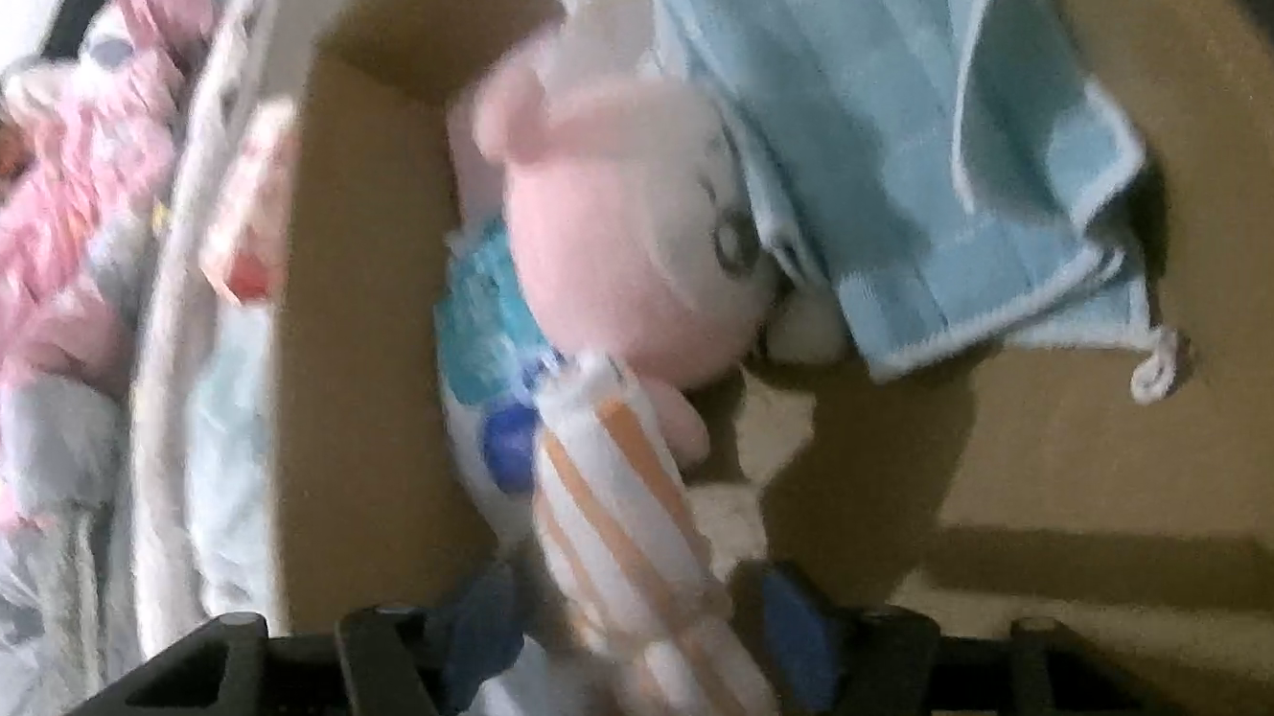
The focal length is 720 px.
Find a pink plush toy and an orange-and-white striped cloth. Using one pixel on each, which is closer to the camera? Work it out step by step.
Pink plush toy: at (637, 254), depth ~ 19.6 cm
Orange-and-white striped cloth: at (626, 552), depth ~ 12.6 cm
Depths: 12.6 < 19.6
Closer: orange-and-white striped cloth
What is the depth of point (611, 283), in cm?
20.1
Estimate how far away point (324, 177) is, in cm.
29.9
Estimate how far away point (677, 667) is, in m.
0.123
